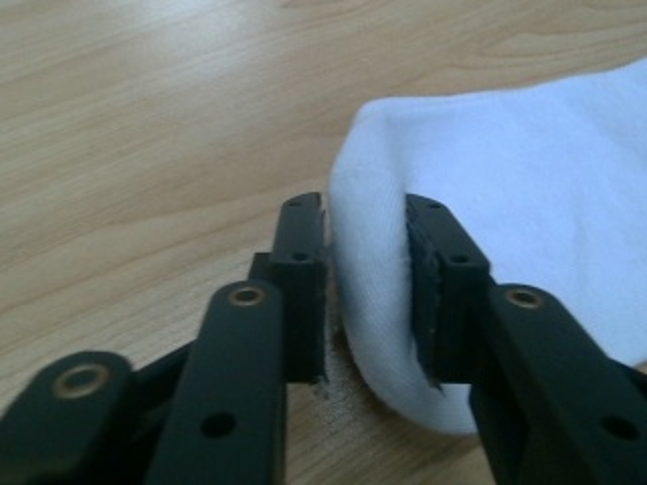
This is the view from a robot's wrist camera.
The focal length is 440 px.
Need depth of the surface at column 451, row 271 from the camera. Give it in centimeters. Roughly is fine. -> approximately 7 centimeters
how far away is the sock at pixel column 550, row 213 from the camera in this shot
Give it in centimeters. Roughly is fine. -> approximately 11 centimeters
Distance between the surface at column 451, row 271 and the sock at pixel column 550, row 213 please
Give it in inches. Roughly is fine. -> approximately 2 inches
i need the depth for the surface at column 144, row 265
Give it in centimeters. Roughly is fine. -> approximately 11 centimeters
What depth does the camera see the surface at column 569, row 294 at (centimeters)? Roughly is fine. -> approximately 10 centimeters
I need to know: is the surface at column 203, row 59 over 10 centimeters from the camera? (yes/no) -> yes
